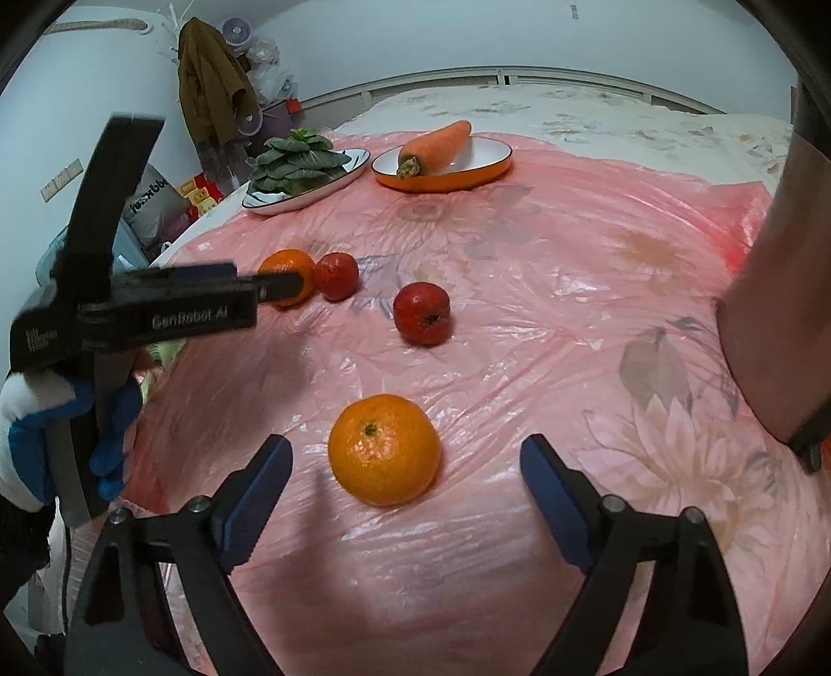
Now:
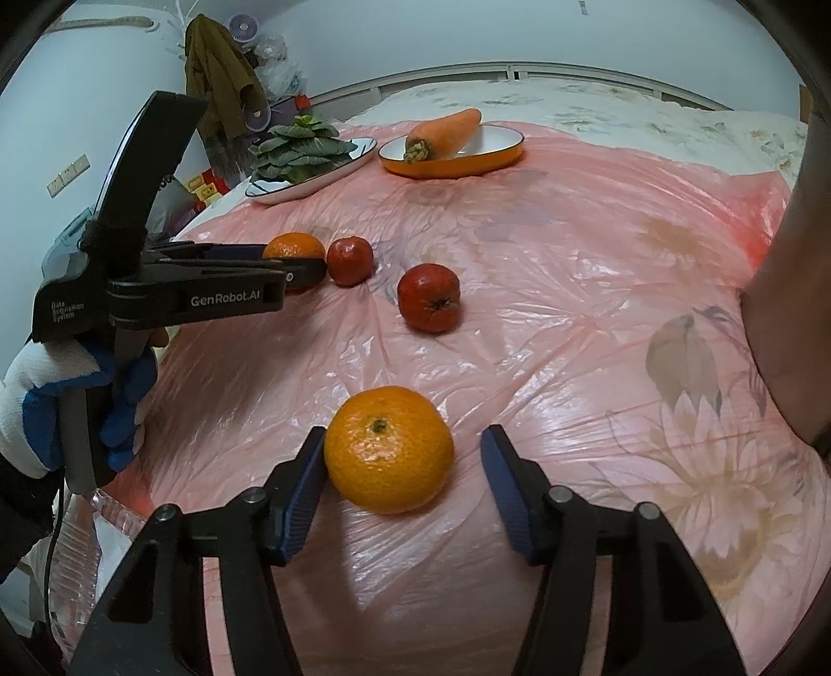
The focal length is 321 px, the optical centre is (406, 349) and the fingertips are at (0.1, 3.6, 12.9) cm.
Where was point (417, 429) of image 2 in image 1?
[403, 430]
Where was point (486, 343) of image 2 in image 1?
[474, 354]
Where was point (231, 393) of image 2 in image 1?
[234, 407]
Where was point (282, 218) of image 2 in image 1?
[280, 231]
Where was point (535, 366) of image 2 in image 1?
[518, 373]
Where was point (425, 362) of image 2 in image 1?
[418, 371]
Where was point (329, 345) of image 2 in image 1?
[326, 358]
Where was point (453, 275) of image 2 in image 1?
[444, 293]
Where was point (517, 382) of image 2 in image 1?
[501, 387]
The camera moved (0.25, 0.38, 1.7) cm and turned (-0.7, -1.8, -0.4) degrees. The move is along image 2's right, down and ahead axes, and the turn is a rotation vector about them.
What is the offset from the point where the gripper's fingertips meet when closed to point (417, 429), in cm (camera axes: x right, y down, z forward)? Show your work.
Match in image 1: (403, 430)
Lens distortion: small
Without the rotation = (403, 430) rotated by (0.7, 1.8, 0.4) degrees = (413, 426)
Parallax in x = 413 − 417 = -4 px, too small to triangulate
Depth ≈ 9.4 cm
Right of the camera = (x − centre x) × depth / focal length = (417 − 406) × 9.4 / 321 = 0.3 cm
Down from the camera = (y − centre y) × depth / focal length = (429 − 349) × 9.4 / 321 = 2.3 cm
From the fingertips = (right, down, depth) − fingertips = (0.3, 2.3, 9.4) − (0.1, 3.6, 12.9) = (0.2, -1.3, -3.5) cm
If I closed now, would that point be between the fingertips? no
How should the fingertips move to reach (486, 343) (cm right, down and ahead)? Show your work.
Match in image 1: (474, 354)
Lens distortion: small
Without the rotation = (474, 354) rotated by (0.7, 1.8, 0.4) degrees = (485, 351)
Parallax in y = 351 − 343 = 8 px, too small to triangulate
Depth ≈ 14.0 cm
Right of the camera = (x − centre x) × depth / focal length = (486 − 406) × 14.0 / 321 = 3.5 cm
Down from the camera = (y − centre y) × depth / focal length = (343 − 349) × 14.0 / 321 = -0.3 cm
From the fingertips = (right, down, depth) − fingertips = (3.5, -0.3, 14.0) − (0.1, 3.6, 12.9) = (3.4, -3.9, 1.1) cm
If I closed now, would that point be between the fingertips? no
